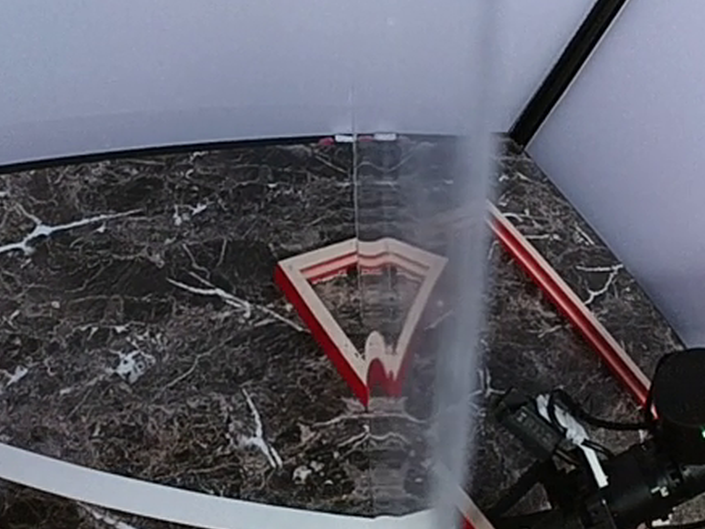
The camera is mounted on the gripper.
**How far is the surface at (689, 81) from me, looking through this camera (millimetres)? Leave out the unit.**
709

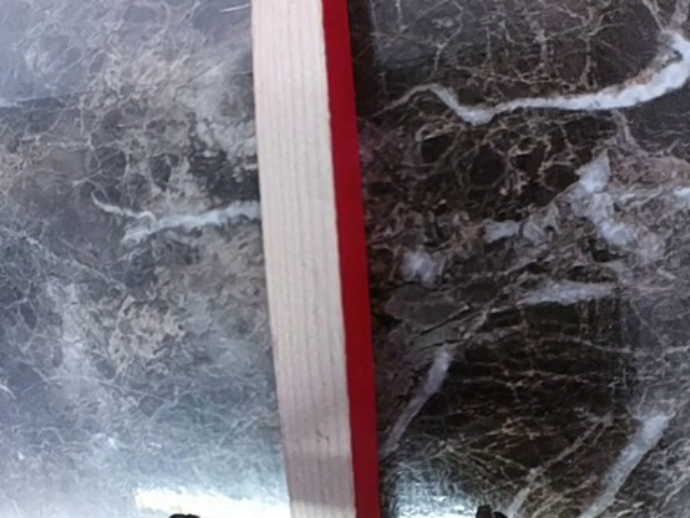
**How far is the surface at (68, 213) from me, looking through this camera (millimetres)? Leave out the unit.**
144

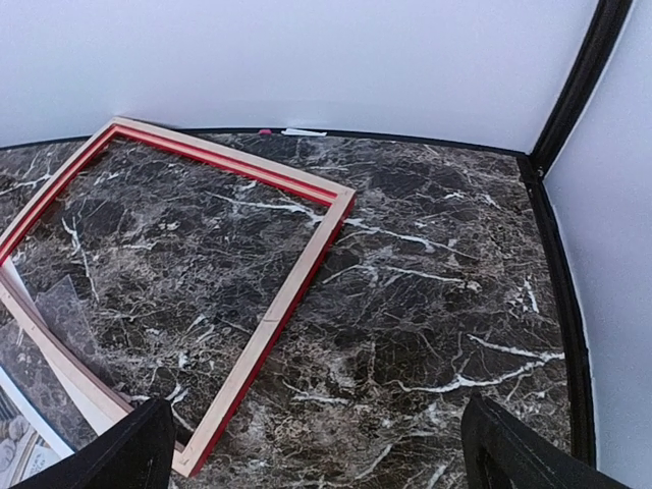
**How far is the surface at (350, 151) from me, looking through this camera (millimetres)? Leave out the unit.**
454

